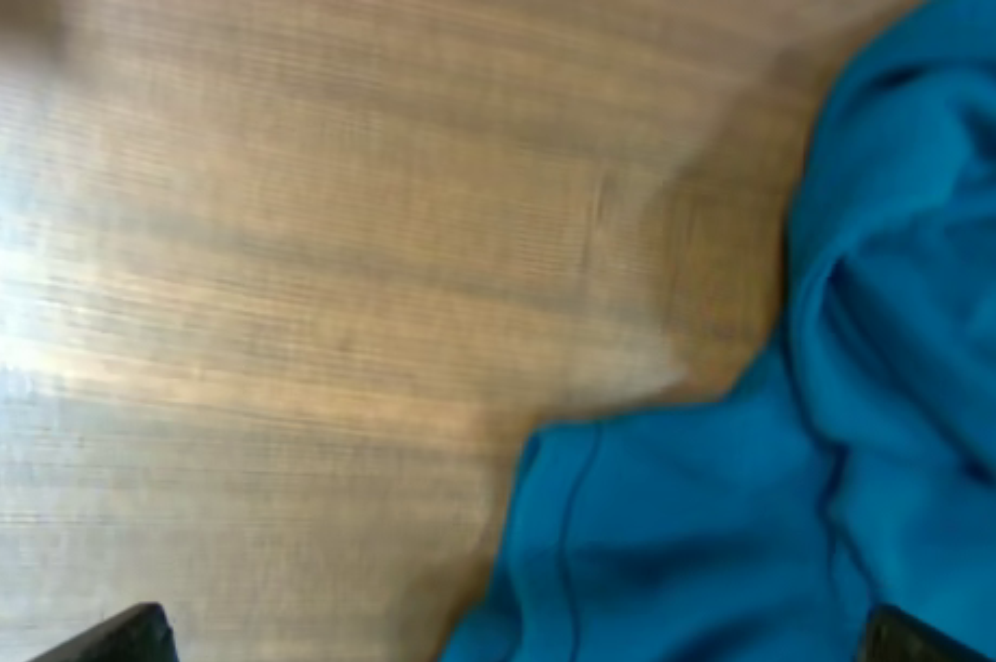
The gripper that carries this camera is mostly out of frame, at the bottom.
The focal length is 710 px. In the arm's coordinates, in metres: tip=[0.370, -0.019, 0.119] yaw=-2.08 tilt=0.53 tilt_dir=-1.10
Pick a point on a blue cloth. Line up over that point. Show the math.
Blue cloth: pixel (945, 464)
Where the gripper would land: (385, 487)
Error right in the picture ≈ 0.202 m
Error up in the picture ≈ 0.004 m
Picture right, in the arm's axes = (cos(yaw), sin(yaw)) = (cos(-2.08), sin(-2.08)) = (-0.487, -0.873)
Picture up, in the arm's axes = (-sin(yaw), cos(yaw)) = (0.873, -0.487)
Move = error right * picture right + error up * picture up = 0.202 * (-0.487, -0.873) + 0.004 * (0.873, -0.487) = (-0.095, -0.178) m
Target = tip + move = (0.370, -0.019) + (-0.095, -0.178) = (0.275, -0.197) m
Distance to move = sqrt((-0.095)^2 + (-0.178)^2) = 0.202 m
Lined up before the move (within 0.02 m)? 0.202 >= 0.02, so no
